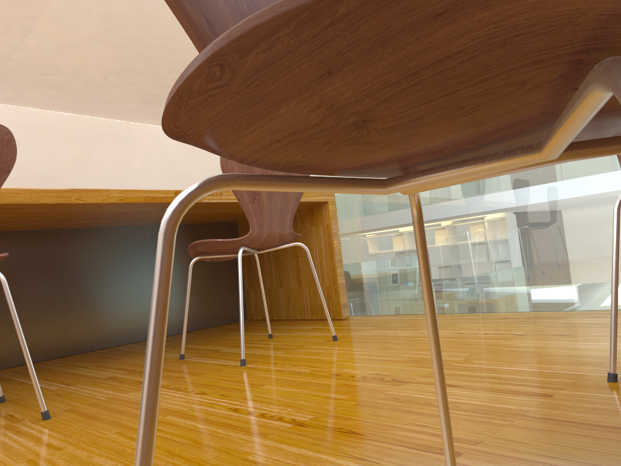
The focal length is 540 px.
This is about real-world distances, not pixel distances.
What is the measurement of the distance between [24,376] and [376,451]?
159cm

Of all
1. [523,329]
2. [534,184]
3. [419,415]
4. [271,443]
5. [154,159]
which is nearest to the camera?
[271,443]

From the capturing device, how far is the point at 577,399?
93cm

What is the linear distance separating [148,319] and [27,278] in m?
0.58

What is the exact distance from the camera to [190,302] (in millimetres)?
2782

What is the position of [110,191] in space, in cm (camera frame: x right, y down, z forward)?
(-67, -14, 180)

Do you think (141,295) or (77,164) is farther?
(77,164)

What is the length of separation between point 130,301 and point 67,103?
6.12m

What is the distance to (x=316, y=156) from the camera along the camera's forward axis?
0.33 metres

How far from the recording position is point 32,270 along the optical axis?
228 centimetres

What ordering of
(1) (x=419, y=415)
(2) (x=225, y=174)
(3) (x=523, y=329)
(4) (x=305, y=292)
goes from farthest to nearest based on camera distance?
(4) (x=305, y=292), (3) (x=523, y=329), (1) (x=419, y=415), (2) (x=225, y=174)

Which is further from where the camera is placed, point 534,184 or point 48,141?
point 48,141

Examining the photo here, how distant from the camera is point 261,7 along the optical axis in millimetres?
467

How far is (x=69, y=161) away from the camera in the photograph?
26.1 feet

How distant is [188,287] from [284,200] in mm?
462

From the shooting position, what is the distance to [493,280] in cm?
214

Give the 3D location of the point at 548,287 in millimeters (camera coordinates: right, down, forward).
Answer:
(888, 205, 2006)

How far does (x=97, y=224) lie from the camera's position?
237cm

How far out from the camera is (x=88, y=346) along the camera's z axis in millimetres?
2403

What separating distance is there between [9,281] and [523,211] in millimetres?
2078

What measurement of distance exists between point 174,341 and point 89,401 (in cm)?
105

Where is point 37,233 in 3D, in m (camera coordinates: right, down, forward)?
(-1.17, 0.00, 2.31)

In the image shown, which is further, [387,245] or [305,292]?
[305,292]
